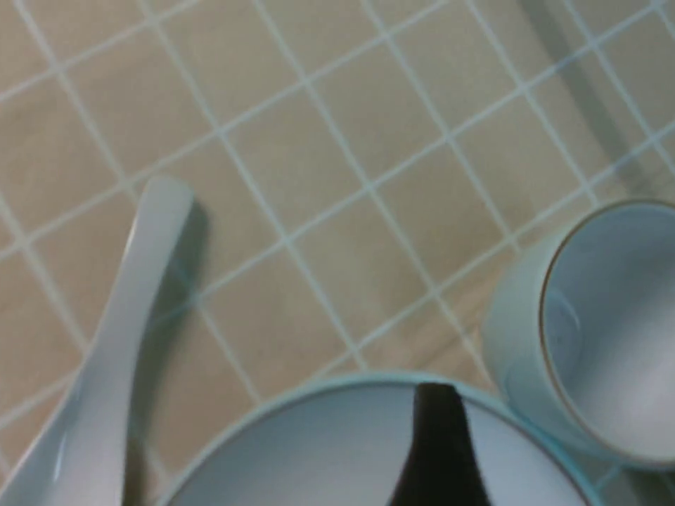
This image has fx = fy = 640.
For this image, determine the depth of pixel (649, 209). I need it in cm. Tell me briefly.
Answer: The estimated depth of pixel (649, 209) from the camera is 19.2 centimeters.
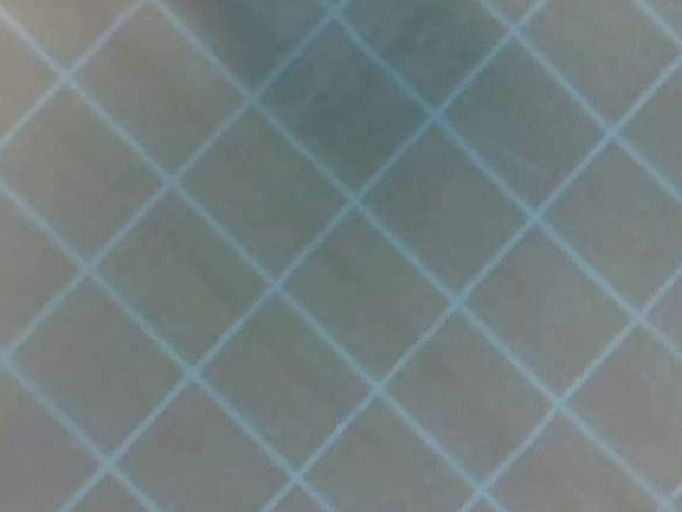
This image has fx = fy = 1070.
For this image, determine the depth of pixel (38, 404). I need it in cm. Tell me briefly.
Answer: The estimated depth of pixel (38, 404) from the camera is 33.4 centimeters.
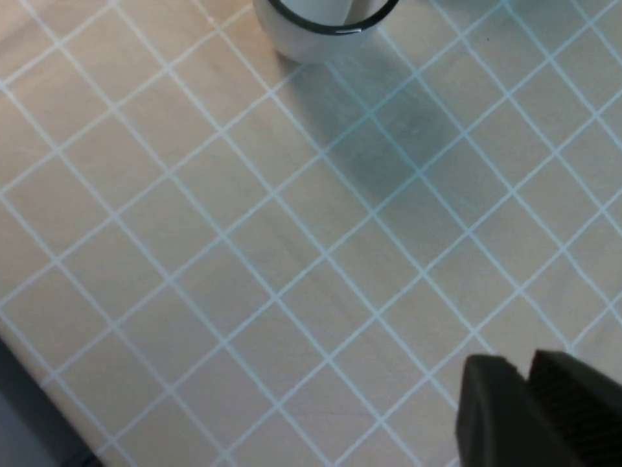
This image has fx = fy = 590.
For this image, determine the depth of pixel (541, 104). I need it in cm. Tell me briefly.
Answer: The estimated depth of pixel (541, 104) from the camera is 38.5 centimeters.
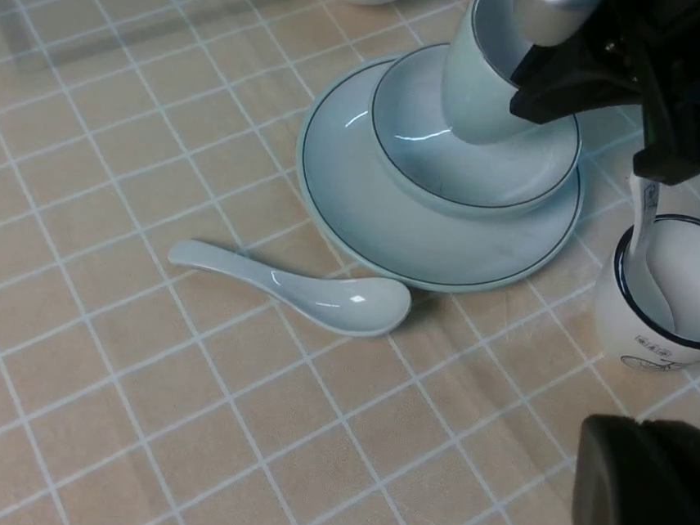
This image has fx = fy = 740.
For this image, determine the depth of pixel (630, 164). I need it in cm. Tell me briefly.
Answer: The estimated depth of pixel (630, 164) from the camera is 50.2 centimeters.
